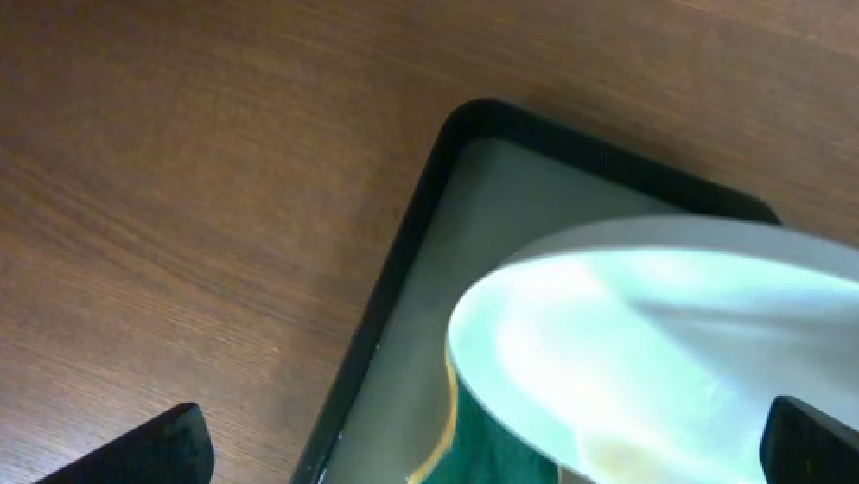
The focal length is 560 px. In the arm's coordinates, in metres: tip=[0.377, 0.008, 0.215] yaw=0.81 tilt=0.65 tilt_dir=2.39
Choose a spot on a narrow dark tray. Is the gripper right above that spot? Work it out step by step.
Narrow dark tray: at (483, 118)
Where the gripper would land: (490, 379)
Error right in the picture ≈ -0.006 m
Error up in the picture ≈ 0.141 m
Picture right, in the arm's axes = (cos(yaw), sin(yaw)) = (cos(0.81), sin(0.81)) = (0.689, 0.724)
Picture up, in the arm's axes = (-sin(yaw), cos(yaw)) = (-0.724, 0.689)
Move = error right · picture right + error up · picture up = -0.006 · (0.689, 0.724) + 0.141 · (-0.724, 0.689) = (-0.106, 0.093) m
Goal = tip + move = (0.377, 0.008) + (-0.106, 0.093) = (0.271, 0.101) m
Length of the move = √((-0.106)² + 0.093²) = 0.141 m
Lined up (within 0.02 m)? 0.141 ≥ 0.02, so no
